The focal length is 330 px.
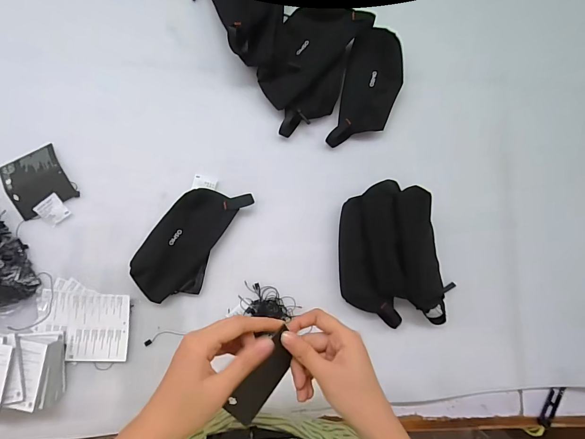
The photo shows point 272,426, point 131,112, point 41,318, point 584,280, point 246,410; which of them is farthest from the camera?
point 584,280

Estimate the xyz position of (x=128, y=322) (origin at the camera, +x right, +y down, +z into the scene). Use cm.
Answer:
(-25.4, 15.9, 51.0)

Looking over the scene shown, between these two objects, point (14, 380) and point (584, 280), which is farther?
point (584, 280)

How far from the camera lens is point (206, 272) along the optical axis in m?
0.533

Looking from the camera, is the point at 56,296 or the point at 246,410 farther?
the point at 56,296

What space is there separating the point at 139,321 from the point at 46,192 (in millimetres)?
253

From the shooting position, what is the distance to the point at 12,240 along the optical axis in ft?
1.662

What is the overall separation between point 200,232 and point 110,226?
155 mm

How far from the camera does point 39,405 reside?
45.6cm

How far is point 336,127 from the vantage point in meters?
0.566

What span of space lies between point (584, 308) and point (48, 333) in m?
1.039

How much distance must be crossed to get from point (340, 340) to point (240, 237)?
0.912ft

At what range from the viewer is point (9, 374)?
0.444 meters

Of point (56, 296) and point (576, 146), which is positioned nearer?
point (56, 296)

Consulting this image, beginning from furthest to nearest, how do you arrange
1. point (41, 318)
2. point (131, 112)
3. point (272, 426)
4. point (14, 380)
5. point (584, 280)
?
point (584, 280)
point (131, 112)
point (41, 318)
point (14, 380)
point (272, 426)

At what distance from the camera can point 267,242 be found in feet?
1.794

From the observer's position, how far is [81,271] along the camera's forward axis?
0.519 m

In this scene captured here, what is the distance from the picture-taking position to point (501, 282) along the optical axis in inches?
21.95

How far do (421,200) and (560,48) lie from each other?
0.444 meters

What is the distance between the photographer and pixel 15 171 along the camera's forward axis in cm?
52.6

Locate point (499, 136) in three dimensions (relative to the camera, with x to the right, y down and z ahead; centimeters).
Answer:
(38.2, -15.3, 60.8)

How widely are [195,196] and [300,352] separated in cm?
29.7

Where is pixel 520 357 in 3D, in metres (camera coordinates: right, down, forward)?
(0.375, 0.228, 0.543)
